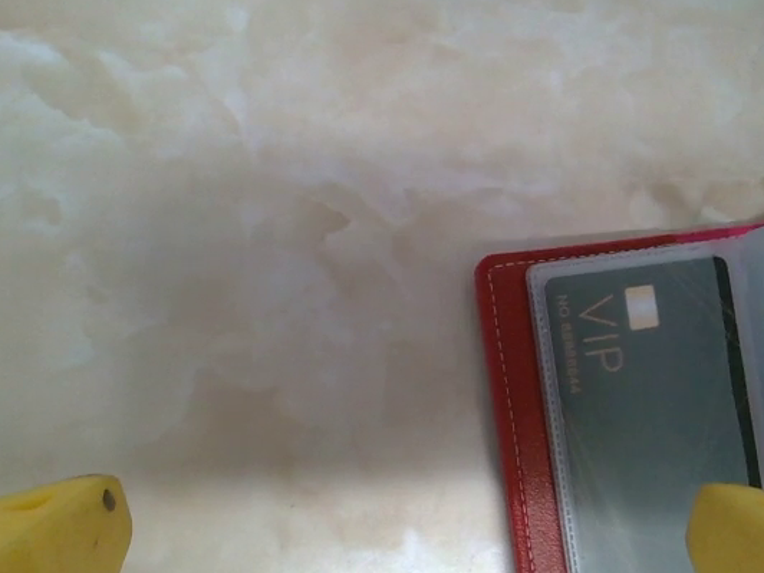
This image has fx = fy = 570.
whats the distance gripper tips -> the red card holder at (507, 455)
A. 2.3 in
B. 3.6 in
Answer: A. 2.3 in
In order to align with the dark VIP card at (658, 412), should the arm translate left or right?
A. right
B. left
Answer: A. right
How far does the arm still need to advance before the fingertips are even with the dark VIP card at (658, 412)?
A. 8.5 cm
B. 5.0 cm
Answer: B. 5.0 cm
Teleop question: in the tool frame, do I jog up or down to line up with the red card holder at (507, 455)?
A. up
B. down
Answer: B. down
